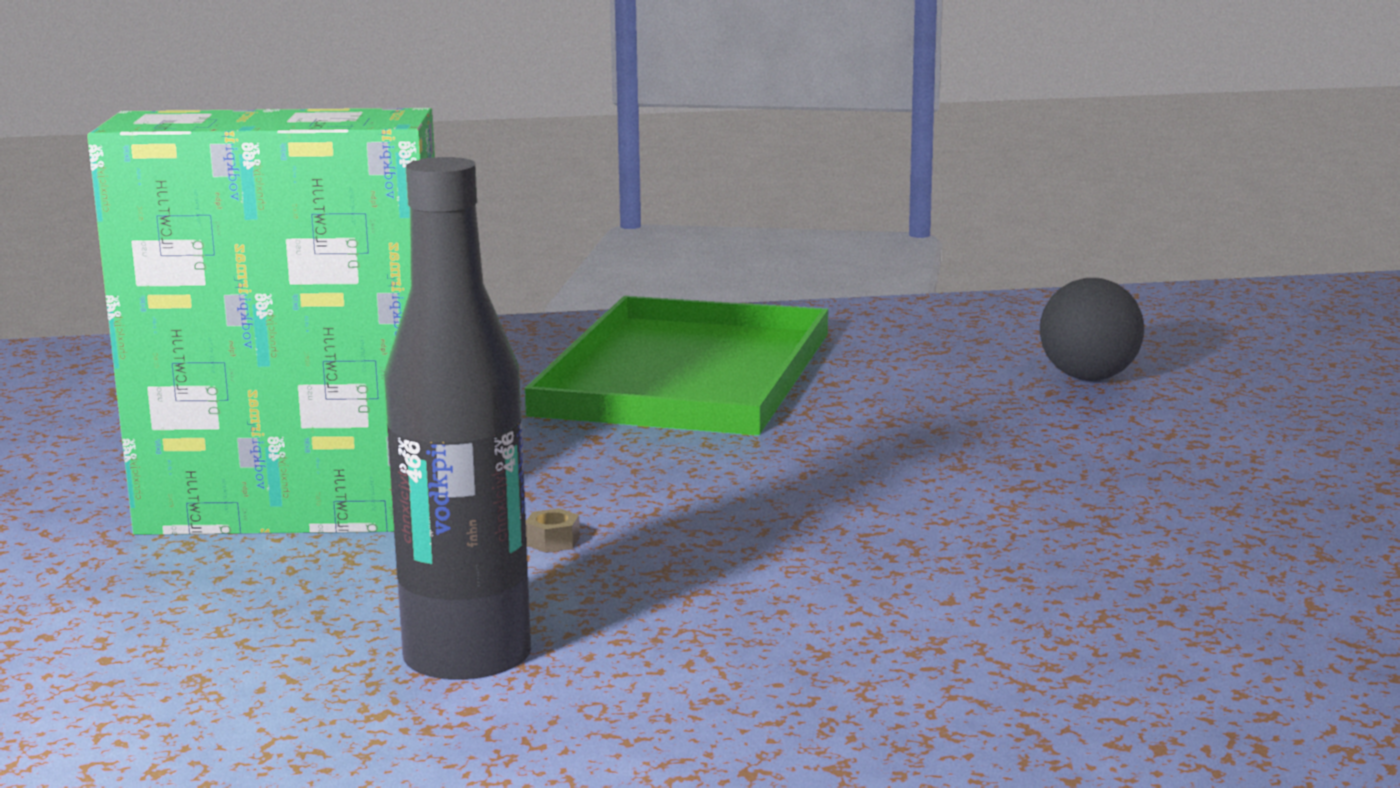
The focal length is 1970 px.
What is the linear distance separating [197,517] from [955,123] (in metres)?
4.668

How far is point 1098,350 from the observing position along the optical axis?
124.3 cm

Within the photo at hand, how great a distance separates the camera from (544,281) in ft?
13.261

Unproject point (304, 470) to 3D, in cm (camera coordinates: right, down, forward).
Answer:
(-20.9, 4.0, 104.2)

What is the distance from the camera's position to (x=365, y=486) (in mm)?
1045

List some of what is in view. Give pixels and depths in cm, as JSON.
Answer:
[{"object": "box", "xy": [256, 311], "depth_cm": 101.3}, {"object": "nut", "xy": [552, 530], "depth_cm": 102.3}]

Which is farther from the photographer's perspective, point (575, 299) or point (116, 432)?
point (575, 299)

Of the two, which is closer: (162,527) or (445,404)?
(445,404)

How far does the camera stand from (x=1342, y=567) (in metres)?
0.998

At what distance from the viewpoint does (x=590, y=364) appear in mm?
1313

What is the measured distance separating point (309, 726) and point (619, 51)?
176.2 cm

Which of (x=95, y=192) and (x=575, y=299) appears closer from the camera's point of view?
(x=95, y=192)

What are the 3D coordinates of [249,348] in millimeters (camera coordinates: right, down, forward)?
(-233, -24, 1020)

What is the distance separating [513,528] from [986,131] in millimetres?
4694

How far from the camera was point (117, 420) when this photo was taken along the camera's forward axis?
122.7 cm

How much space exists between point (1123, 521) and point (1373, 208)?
3773mm

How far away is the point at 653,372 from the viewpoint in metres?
1.295

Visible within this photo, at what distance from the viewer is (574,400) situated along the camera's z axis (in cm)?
121.3
